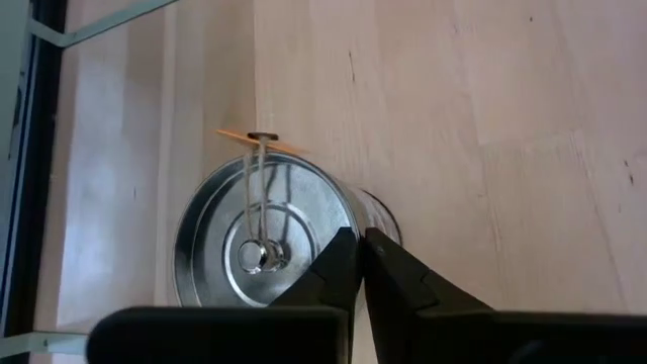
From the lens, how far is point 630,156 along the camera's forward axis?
0.477ft

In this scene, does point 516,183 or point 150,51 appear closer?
point 516,183

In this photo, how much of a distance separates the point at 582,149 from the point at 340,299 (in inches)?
6.06

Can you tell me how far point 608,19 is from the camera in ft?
0.506

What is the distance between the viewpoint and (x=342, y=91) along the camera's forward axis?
0.200 metres

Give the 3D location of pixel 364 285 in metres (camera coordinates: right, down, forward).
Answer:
(0.011, 0.028, 0.092)

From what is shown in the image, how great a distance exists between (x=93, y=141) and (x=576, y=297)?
0.354 meters

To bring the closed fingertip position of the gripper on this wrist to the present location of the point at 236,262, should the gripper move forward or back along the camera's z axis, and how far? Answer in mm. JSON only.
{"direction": "forward", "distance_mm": 19}

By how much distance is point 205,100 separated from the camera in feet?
0.785

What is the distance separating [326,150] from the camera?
200mm

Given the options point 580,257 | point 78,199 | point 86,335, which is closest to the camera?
point 580,257

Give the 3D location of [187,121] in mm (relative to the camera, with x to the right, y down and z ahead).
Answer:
(-104, -48, 243)

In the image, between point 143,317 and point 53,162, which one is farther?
point 53,162

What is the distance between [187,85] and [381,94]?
15.0 centimetres

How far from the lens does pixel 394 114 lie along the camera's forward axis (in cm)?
18.7

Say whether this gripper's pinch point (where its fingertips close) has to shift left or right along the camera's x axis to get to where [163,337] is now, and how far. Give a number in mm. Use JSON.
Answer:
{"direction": "left", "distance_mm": 28}

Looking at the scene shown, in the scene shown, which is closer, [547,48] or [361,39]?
[547,48]

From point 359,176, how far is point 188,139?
0.440 feet

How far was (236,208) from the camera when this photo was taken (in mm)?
131

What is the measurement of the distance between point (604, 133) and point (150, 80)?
300 mm

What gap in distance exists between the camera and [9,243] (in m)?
0.290

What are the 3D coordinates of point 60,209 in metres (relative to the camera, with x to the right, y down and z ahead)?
(-0.236, 0.021, 0.287)

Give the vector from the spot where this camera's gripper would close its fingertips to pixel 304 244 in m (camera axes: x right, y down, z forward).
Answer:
(-0.018, 0.002, 0.011)

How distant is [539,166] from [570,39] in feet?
0.210

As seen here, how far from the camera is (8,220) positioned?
0.291m

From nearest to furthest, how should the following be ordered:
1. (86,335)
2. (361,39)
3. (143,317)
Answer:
(143,317) < (361,39) < (86,335)

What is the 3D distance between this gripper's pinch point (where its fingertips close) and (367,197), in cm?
7.1
